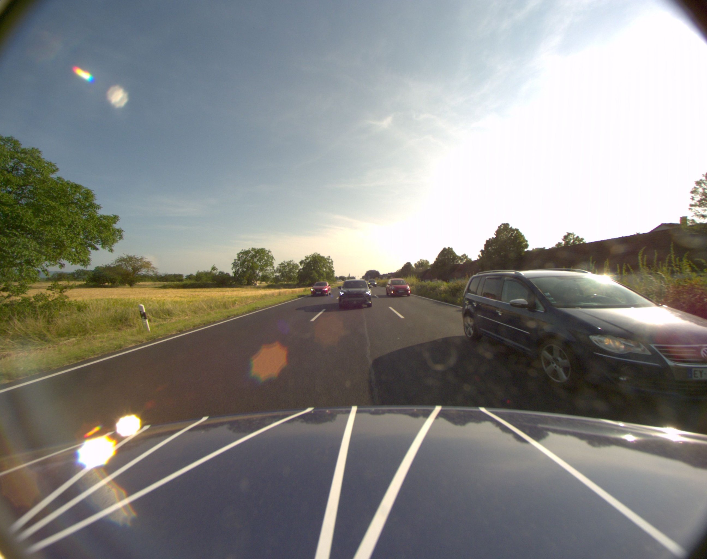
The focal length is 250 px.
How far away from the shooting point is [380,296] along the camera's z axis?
23056 mm

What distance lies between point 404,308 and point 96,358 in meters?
11.8

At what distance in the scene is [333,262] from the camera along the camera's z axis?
67119 mm

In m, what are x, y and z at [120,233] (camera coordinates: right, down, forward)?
(-18.76, -3.92, 19.85)

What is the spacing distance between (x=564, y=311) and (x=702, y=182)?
2396 cm

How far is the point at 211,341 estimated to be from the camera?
736 cm

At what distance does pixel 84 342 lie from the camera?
8.82 m

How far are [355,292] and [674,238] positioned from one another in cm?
2934

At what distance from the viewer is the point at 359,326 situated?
886 centimetres

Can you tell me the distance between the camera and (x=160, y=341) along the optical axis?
7.47 meters

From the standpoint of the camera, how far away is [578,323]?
444 centimetres

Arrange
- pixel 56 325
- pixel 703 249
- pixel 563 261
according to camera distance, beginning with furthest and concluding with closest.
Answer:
pixel 563 261, pixel 703 249, pixel 56 325

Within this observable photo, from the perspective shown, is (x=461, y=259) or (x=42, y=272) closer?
(x=42, y=272)

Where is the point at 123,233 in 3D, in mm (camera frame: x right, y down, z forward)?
(-18719, -3943, 20051)

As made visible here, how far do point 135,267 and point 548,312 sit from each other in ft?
275

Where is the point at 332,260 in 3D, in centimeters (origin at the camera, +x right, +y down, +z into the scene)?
(-608, -595, 6709)

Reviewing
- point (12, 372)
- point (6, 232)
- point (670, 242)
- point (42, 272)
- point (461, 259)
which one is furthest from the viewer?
point (461, 259)

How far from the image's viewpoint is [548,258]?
3593 centimetres

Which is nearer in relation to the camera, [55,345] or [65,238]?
[55,345]

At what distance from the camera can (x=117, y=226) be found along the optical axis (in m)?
19.7

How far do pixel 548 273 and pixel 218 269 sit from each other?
256 ft

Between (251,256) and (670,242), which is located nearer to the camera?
(670,242)

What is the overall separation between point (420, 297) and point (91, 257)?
26.4 meters
